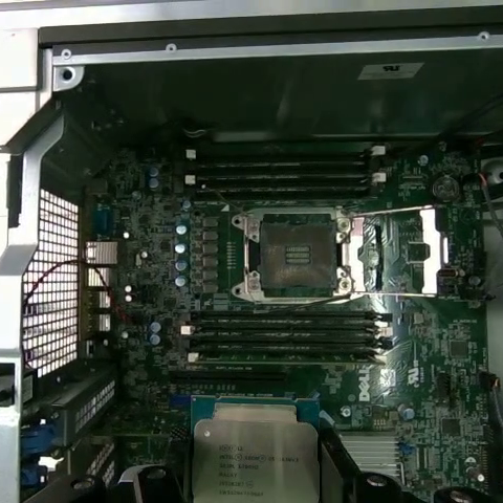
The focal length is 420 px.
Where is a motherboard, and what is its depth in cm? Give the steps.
Location: (297, 271)
Endpoints: (88, 323), (484, 319)
Span in pixels = sqrt((484 - 88)**2 + (323 - 319)**2) = 396 px
Real span ~ 30.3 cm
Depth = focal length * real span / span in pixels = 420 * 30.3 / 396 = 32.1 cm
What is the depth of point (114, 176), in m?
0.340
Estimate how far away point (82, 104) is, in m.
0.228
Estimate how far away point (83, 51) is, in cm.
19.2
